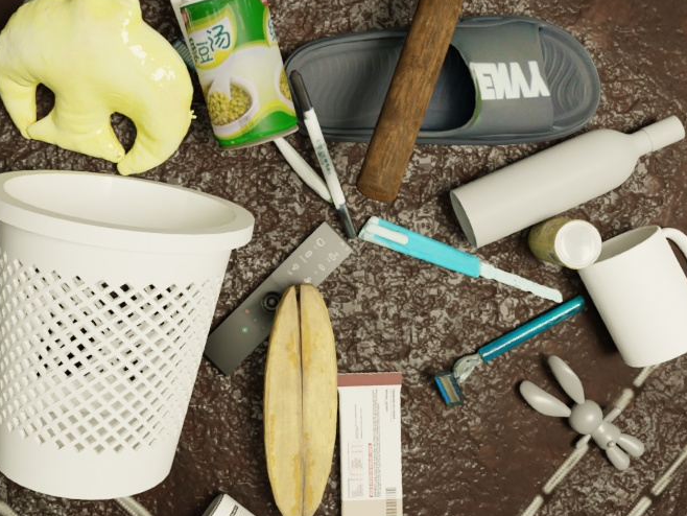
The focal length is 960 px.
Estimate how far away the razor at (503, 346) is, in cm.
79.9
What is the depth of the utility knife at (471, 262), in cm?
80.0
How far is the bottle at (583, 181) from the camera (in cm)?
78.9
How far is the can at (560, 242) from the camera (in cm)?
77.3
